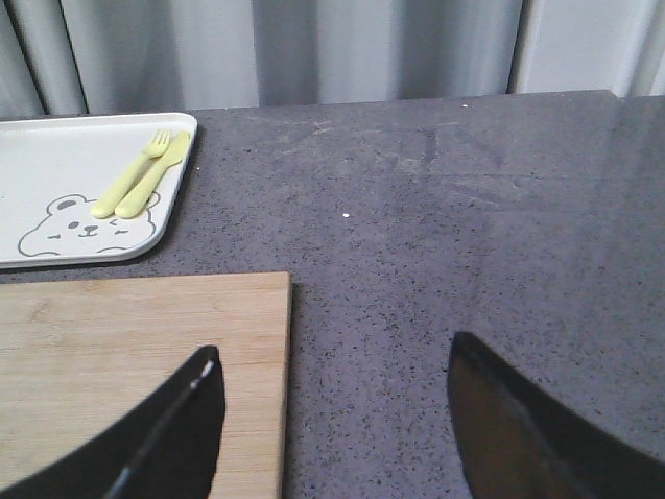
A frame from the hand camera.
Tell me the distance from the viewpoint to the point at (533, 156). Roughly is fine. 0.54 meters
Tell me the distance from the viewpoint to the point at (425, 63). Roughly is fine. 0.66 meters
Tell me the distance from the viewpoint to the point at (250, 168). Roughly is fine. 0.54 meters
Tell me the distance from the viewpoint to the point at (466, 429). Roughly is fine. 0.10 meters
